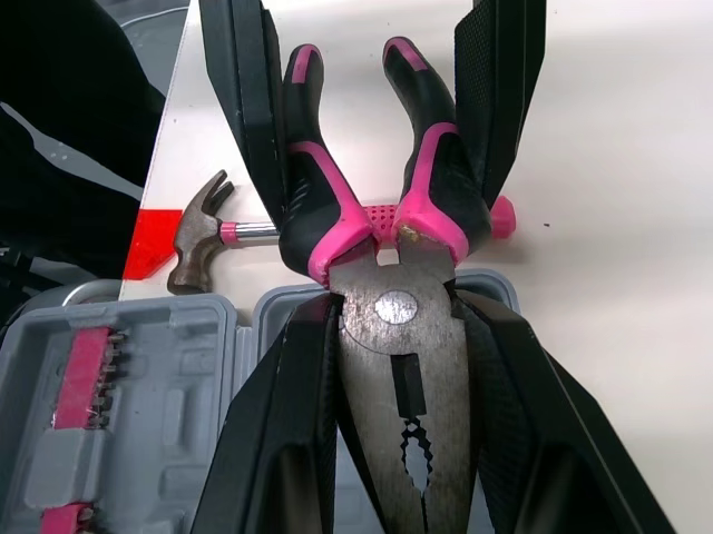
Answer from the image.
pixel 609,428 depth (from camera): 6 cm.
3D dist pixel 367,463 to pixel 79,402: 19 cm.
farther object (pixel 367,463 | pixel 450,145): Pixel 450,145.
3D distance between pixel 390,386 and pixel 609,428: 3 cm.
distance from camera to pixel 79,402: 20 cm.
